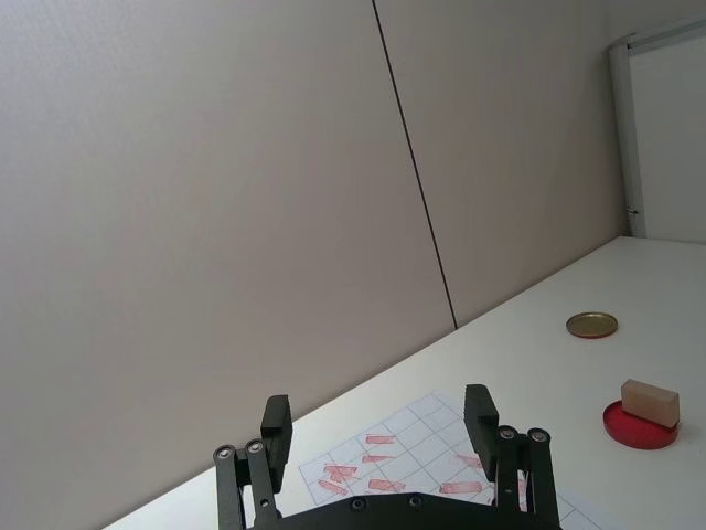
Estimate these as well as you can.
[request] What is the distance between the camera and the spot at pixel (x=618, y=97)? Give it in m. Just the number.
[reply] 0.777
[request] Find the distance between the spot at pixel (x=402, y=420) and the spot at pixel (x=618, y=97). Give it in m. Just the number.
[reply] 0.688
[request] The spot at pixel (x=446, y=38) vs the spot at pixel (x=583, y=367): is the first one nearer the camera?
[reply] No
[request] Report the depth value at the spot at pixel (x=148, y=453). Give it in m. Just the number.
[reply] 0.507
[request] What's the as-the-crow-flies distance from the spot at pixel (x=583, y=367) to the spot at pixel (x=446, y=38)? Give it in m. Just the number.
[reply] 0.484
